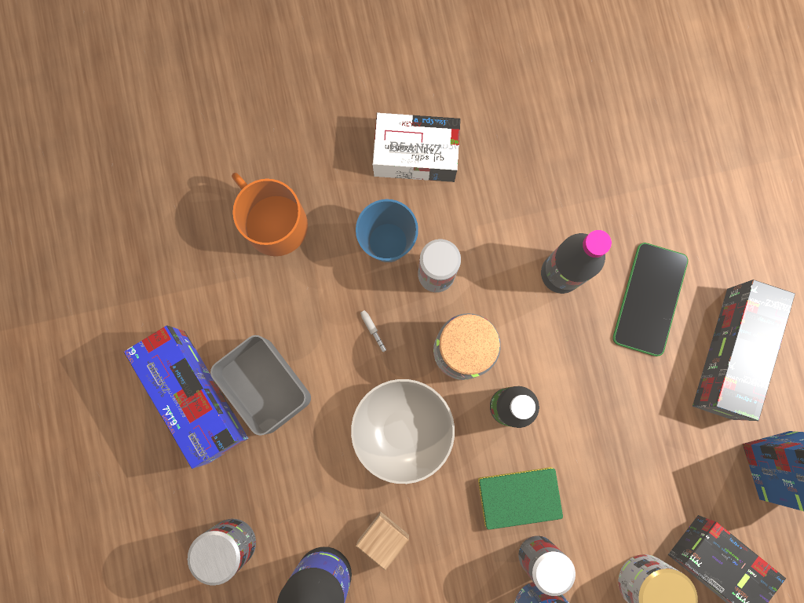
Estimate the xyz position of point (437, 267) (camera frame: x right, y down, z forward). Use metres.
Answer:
(0.046, -0.044, 1.080)

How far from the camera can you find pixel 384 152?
117.0cm

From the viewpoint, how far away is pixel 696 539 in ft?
3.67

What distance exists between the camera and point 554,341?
1203 millimetres

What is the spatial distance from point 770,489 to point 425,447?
0.47 meters

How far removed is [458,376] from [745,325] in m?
0.39

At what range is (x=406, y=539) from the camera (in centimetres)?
112.2

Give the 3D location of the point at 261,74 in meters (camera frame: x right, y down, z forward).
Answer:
(-0.208, -0.336, 1.251)

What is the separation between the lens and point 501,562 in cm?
116.6

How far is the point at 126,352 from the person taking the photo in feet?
3.63

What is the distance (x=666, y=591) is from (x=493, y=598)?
0.773ft

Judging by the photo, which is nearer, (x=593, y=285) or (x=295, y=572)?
(x=295, y=572)

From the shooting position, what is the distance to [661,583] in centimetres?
105.6

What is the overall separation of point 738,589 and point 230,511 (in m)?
0.68

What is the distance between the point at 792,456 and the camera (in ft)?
3.40

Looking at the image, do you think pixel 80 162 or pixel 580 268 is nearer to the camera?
pixel 580 268

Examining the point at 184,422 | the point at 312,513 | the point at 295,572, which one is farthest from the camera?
the point at 312,513
